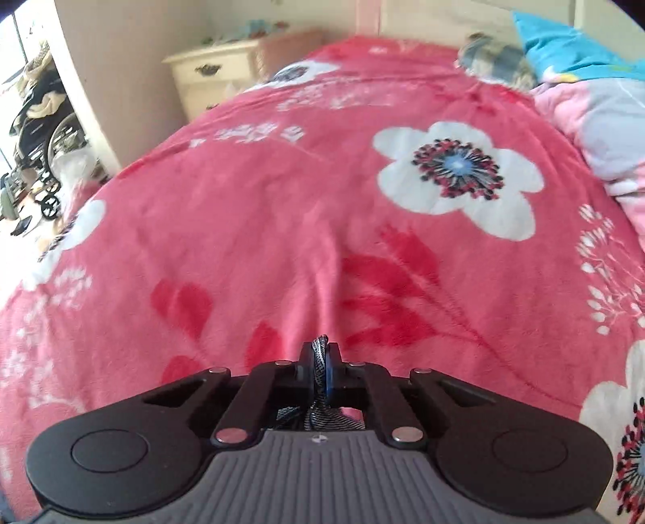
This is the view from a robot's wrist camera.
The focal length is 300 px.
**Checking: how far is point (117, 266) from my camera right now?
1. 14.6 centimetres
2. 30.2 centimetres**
2.

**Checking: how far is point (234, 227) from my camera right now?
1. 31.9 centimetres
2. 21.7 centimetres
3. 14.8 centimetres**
1.

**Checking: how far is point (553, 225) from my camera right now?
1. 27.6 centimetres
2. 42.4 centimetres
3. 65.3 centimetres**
1.

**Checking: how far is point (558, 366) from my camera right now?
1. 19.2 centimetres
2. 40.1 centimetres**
1.

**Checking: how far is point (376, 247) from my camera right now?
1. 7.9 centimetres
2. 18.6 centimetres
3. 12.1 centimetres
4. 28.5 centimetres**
4.

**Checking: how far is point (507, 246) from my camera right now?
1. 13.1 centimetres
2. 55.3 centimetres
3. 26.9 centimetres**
3.

